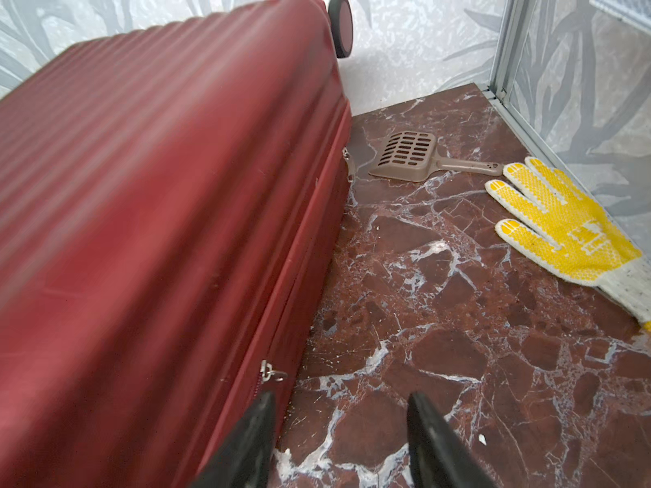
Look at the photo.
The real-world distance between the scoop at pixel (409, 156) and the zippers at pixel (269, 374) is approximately 35.8 cm.
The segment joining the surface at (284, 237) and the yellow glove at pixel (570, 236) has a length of 33.8 cm.
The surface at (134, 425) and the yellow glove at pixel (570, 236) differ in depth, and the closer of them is the surface at (134, 425).
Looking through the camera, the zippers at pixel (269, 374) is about 19.9 cm away.
